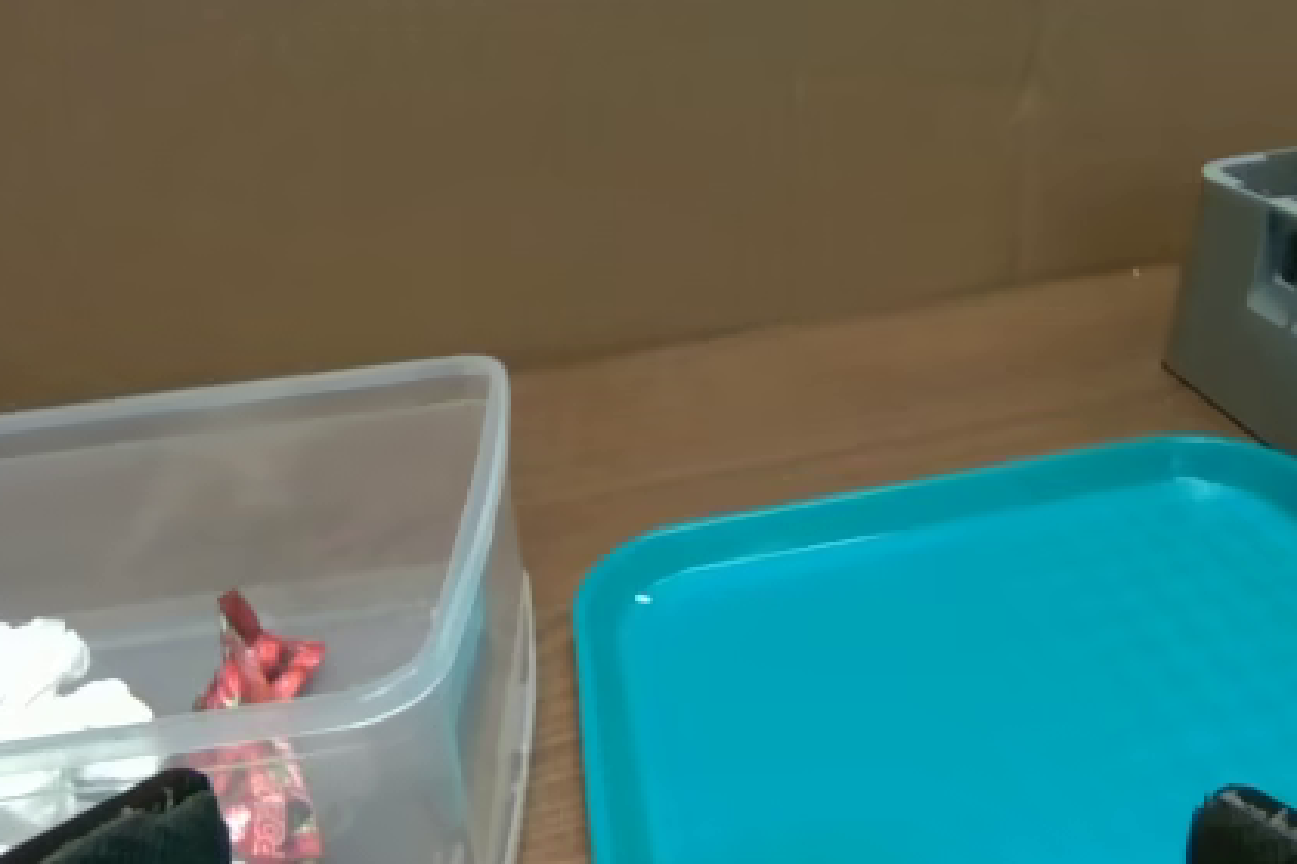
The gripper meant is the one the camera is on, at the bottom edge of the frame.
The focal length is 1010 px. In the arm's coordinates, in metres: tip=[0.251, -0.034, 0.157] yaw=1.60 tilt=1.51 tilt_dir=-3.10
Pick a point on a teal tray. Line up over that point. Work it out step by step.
Teal tray: at (933, 682)
Going straight down, the gripper lands: below the picture
Gap right in the picture ≈ 0.062 m
Gap up in the picture ≈ 0.197 m
Picture right, in the arm's axes = (cos(yaw), sin(yaw)) = (cos(1.60), sin(1.60)) = (-0.029, 1.000)
Picture up, in the arm's axes = (-sin(yaw), cos(yaw)) = (-1.000, -0.029)
Move = gap right × picture right + gap up × picture up = 0.062 × (-0.029, 1.000) + 0.197 × (-1.000, -0.029) = (-0.199, 0.056) m
Target = tip + move = (0.251, -0.034) + (-0.199, 0.056) = (0.052, 0.022) m
Distance to move = √((-0.199)² + 0.056²) = 0.207 m
Lined up before moving (within 0.02 m)? 0.207 ≥ 0.02, so no
